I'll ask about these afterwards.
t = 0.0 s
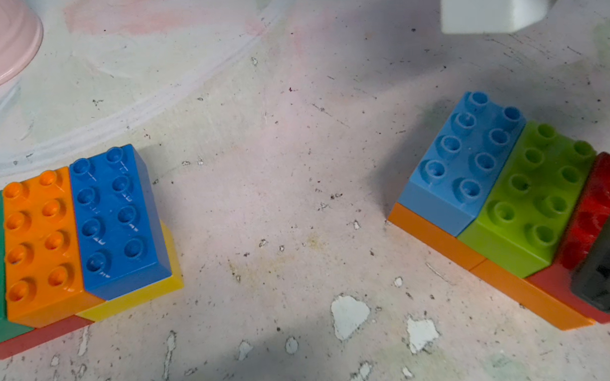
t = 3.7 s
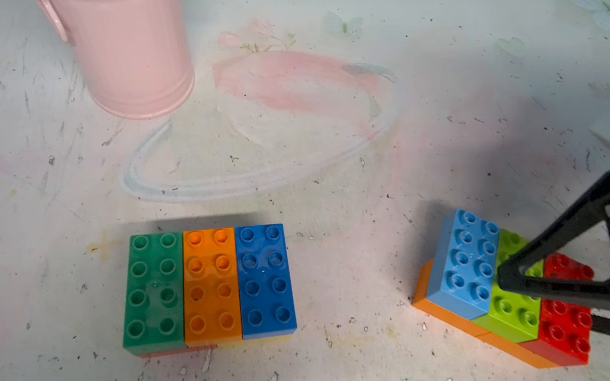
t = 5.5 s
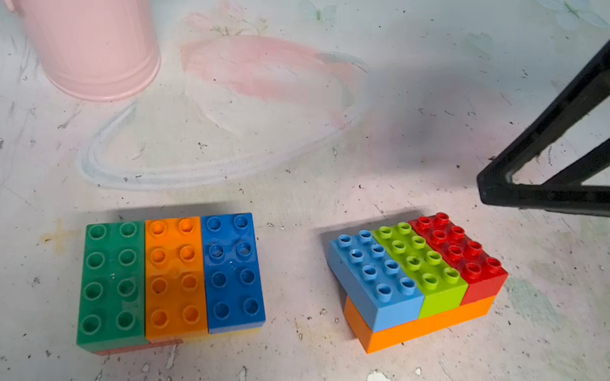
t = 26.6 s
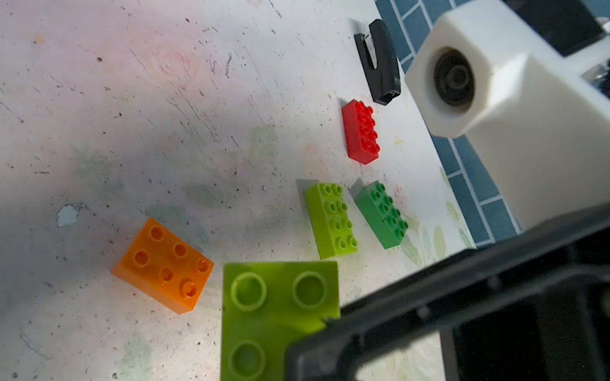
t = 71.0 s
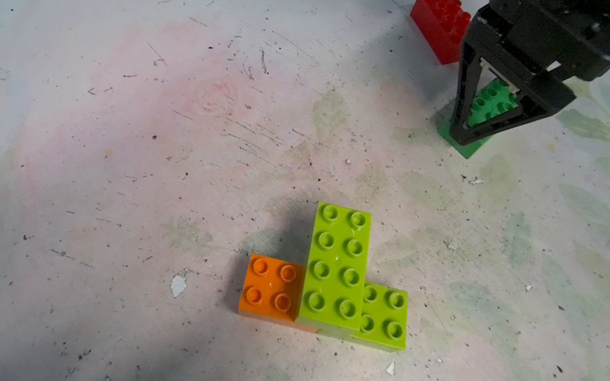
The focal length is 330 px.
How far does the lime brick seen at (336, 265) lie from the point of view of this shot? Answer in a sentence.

The lime brick seen at (336, 265) is at a depth of 7.0 inches.

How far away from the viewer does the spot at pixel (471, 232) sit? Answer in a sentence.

In camera coordinates, the spot at pixel (471, 232) has a depth of 9.5 inches.

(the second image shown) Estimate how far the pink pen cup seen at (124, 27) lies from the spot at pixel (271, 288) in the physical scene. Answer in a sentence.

The distance from the spot at pixel (271, 288) to the pink pen cup seen at (124, 27) is 7.5 inches.

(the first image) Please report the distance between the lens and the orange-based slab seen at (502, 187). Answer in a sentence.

The z-distance from the camera to the orange-based slab seen at (502, 187) is 6.0 inches.

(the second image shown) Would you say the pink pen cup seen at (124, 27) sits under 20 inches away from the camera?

Yes

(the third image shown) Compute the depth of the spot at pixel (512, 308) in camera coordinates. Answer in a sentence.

The distance between the lens and the spot at pixel (512, 308) is 10.5 inches.

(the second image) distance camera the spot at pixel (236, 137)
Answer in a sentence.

The distance from the camera to the spot at pixel (236, 137) comes out to 11.6 inches.

